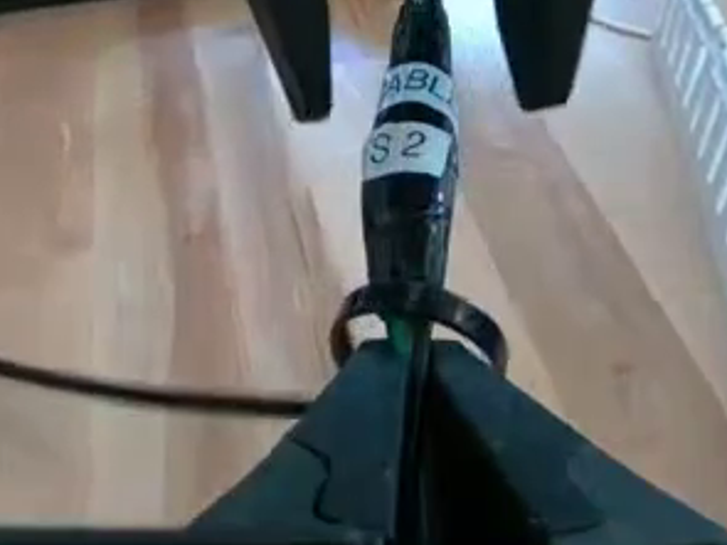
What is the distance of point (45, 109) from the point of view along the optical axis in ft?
1.057

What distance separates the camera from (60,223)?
278mm

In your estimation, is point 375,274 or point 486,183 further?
point 486,183

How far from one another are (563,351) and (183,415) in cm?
11.2

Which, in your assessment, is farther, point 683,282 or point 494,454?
point 683,282

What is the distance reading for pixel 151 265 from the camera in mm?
264

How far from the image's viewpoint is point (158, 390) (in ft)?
0.760

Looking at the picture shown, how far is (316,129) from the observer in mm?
310

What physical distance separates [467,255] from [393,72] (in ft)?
0.465

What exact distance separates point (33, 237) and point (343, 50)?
15.4 cm

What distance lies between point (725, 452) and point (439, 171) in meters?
0.147

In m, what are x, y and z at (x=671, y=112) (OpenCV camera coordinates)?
(0.122, -0.064, 0.316)

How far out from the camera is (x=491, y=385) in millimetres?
89

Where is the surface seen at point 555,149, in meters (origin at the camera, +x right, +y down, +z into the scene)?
(0.072, -0.047, 0.302)

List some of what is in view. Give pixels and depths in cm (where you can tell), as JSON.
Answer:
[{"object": "cables", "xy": [402, 186]}, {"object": "thin black strip", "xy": [87, 383], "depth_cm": 23.4}]

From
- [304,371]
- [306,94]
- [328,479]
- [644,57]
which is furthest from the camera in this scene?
[644,57]

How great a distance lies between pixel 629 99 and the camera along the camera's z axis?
0.321 metres

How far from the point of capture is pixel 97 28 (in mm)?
362
